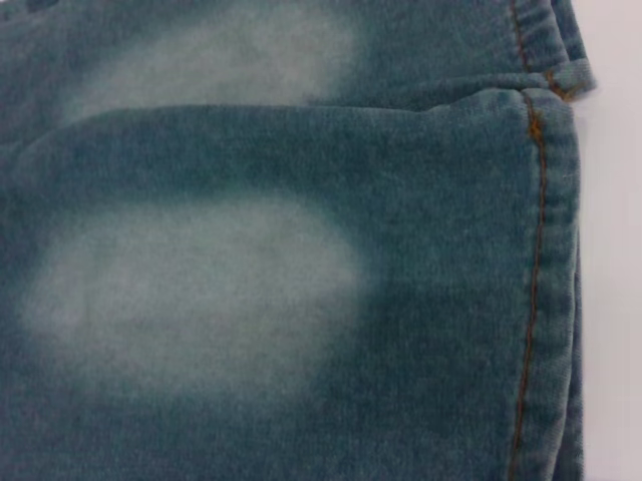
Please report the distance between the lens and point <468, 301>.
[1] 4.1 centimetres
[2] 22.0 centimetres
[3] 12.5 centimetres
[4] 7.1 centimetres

2

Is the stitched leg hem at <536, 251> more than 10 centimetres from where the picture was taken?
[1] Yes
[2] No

1

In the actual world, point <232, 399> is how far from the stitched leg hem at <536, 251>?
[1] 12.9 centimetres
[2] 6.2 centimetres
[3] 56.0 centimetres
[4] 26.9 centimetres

1

